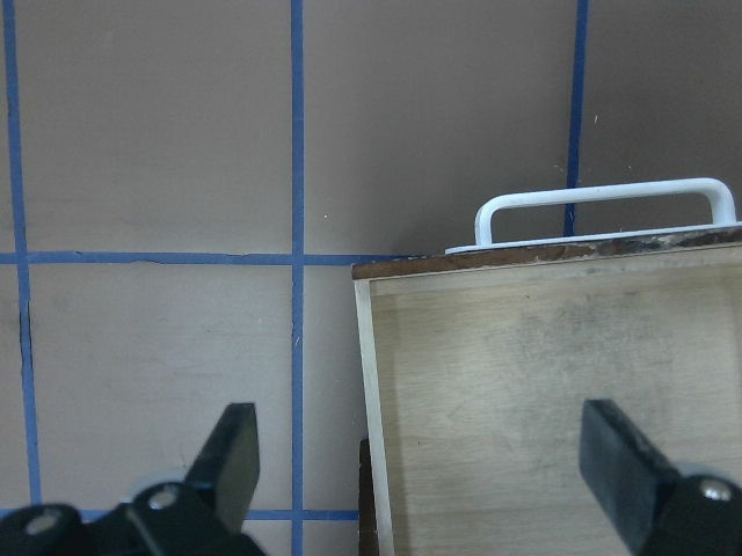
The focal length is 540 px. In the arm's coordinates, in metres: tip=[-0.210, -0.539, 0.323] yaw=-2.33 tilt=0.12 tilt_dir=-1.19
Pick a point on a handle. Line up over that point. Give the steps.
Handle: pixel (712, 188)
Spot straight below the gripper: (389, 302)
Gap right in the image ~ 0.205 m
Gap up in the image ~ 0.073 m
Image right, in the arm's axes = (cos(yaw), sin(yaw)) = (cos(-2.33), sin(-2.33)) = (-0.688, -0.725)
Image up, in the arm's axes = (-sin(yaw), cos(yaw)) = (0.725, -0.688)
Move = gap right * image right + gap up * image up = 0.205 * (-0.688, -0.725) + 0.073 * (0.725, -0.688) = (-0.088, -0.199) m
Goal = tip + move = (-0.210, -0.539) + (-0.088, -0.199) = (-0.298, -0.738) m
Distance to move = sqrt((-0.088)**2 + (-0.199)**2) = 0.218 m
Lined up already (within 0.02 m)? 0.218 >= 0.02, so no
